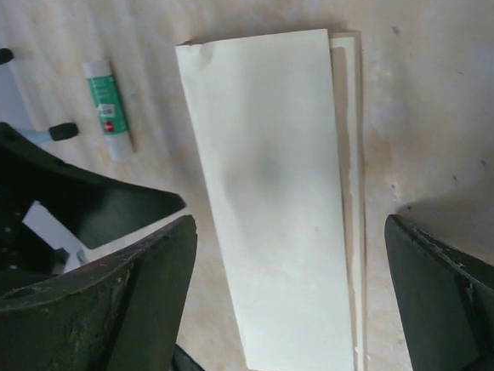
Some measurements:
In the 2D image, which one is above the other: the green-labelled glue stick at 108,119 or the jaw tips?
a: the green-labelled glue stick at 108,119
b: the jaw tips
a
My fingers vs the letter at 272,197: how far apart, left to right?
Left by 0.4 in
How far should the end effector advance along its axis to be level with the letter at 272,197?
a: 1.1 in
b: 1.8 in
a
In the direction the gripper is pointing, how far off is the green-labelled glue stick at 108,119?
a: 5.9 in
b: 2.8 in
a
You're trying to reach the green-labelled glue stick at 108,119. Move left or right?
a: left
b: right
a
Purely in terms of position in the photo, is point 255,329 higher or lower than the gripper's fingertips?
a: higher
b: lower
b
